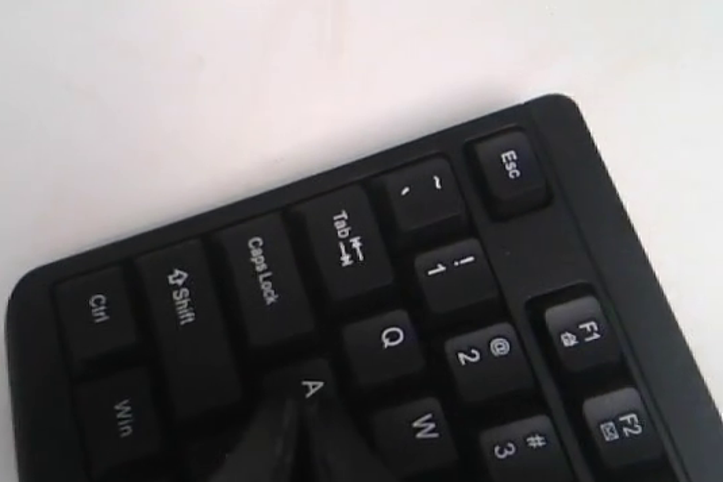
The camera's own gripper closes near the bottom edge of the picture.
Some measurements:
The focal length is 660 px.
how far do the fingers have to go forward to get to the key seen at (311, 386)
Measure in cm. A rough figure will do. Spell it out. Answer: two centimetres
